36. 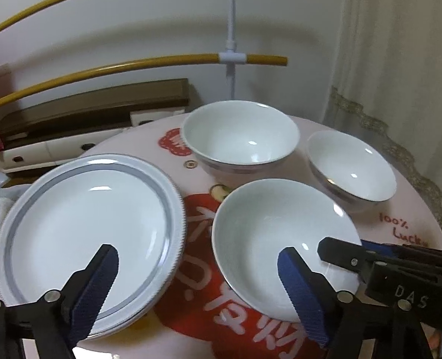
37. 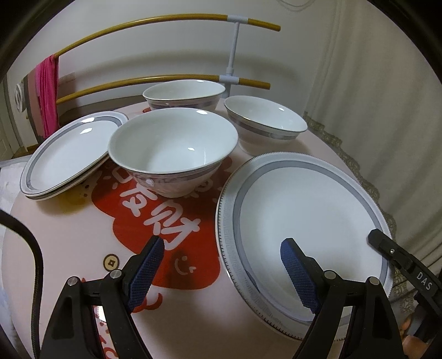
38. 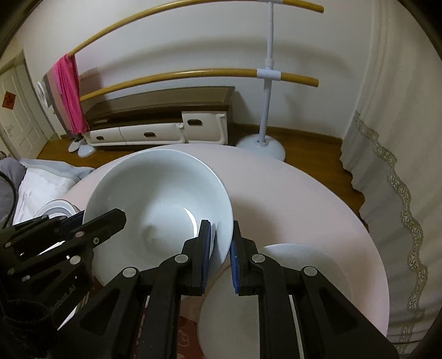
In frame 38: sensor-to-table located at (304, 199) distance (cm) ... 19.1
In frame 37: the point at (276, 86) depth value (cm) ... 121.9
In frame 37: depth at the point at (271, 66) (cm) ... 108.6
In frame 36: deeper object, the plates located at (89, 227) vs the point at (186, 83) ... point at (186, 83)
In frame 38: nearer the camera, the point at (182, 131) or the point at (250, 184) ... point at (250, 184)
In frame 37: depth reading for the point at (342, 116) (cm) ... 81.2
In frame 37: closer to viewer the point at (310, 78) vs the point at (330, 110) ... point at (330, 110)
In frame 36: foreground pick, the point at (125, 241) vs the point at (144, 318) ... point at (144, 318)
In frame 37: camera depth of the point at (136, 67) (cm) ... 101.7
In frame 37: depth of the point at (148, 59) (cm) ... 98.5
